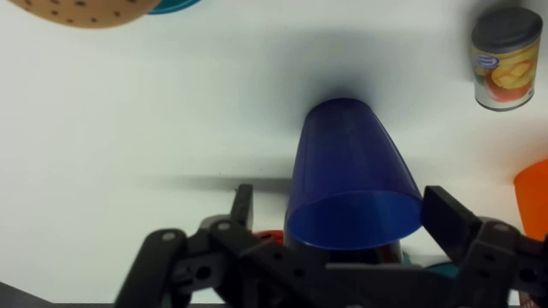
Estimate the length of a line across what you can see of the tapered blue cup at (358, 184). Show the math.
Real span ≈ 6.9 cm
Edges: (292, 173), (421, 195)
Apparent span = sqrt((421 - 292)^2 + (195 - 173)^2) = 131 px
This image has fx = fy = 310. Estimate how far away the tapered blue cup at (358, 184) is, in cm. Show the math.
Distance from the camera = focal length * real span / apparent span = 310 * 6.9 / 131 = 16.3 cm
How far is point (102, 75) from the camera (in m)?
0.20
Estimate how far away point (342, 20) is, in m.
0.17
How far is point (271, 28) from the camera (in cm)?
17.1
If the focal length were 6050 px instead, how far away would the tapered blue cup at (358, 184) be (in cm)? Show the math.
Distance from the camera = focal length * real span / apparent span = 6050 * 6.9 / 131 = 318.7 cm
